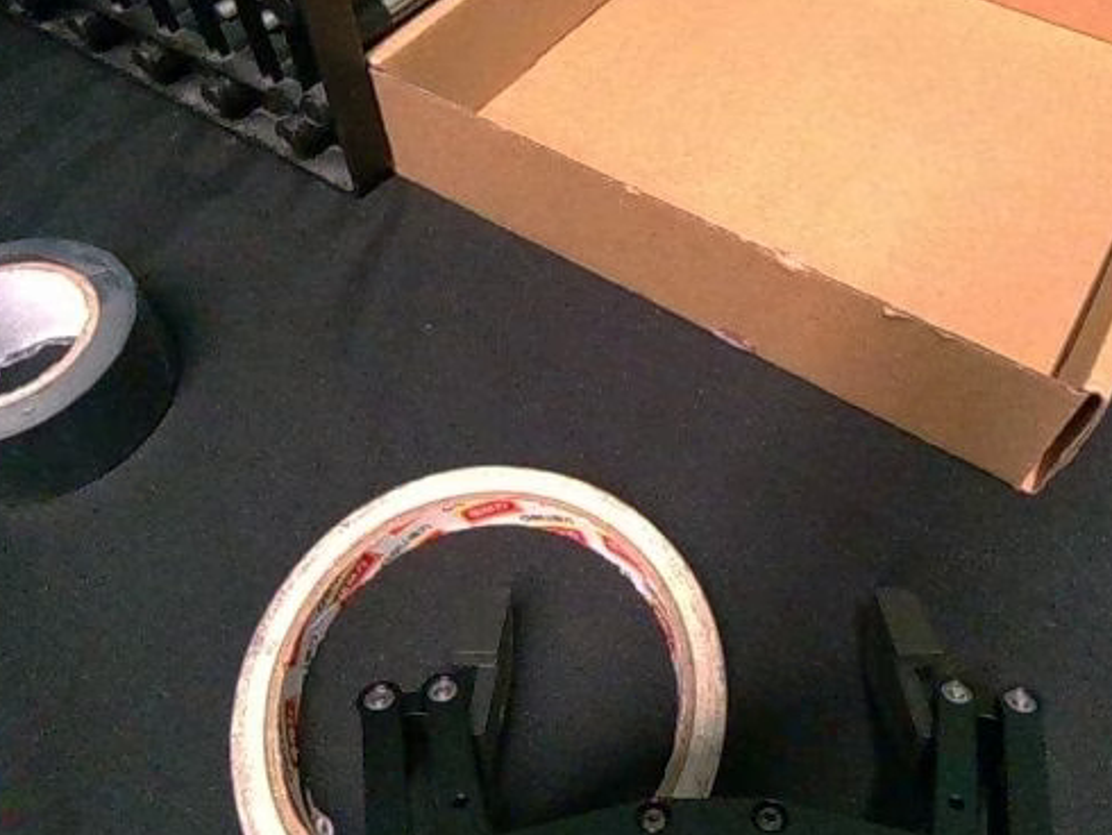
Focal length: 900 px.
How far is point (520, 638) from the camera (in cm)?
18.4
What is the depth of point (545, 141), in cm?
27.7
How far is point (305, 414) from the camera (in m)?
0.216
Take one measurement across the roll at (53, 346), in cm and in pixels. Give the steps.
Physical size ≈ 6.2 cm
Edges: (53, 239), (53, 495)
Apparent size = 495 - 239 = 256 px
